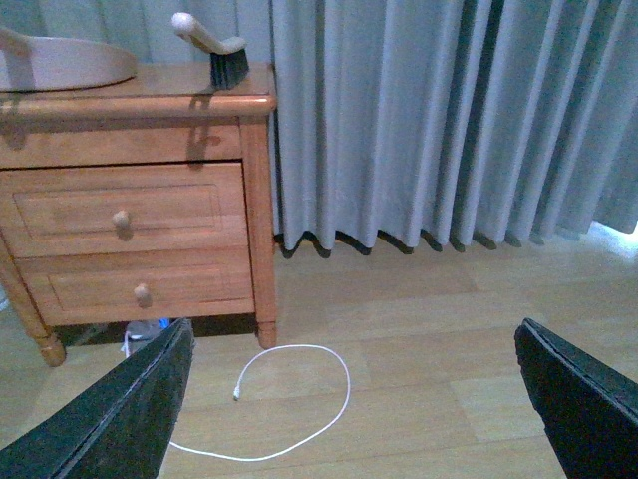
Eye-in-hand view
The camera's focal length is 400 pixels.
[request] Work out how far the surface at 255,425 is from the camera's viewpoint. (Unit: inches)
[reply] I'd estimate 26.6 inches.
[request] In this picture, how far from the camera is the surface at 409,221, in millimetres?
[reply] About 1004 millimetres from the camera.
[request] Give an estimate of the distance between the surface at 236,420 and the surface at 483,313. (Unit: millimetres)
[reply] Estimated: 596 millimetres.
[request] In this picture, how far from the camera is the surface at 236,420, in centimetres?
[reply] Looks like 68.6 centimetres.
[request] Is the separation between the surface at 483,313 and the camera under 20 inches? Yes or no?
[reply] no
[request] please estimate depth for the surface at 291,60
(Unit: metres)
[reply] Roughly 0.821 metres from the viewpoint.
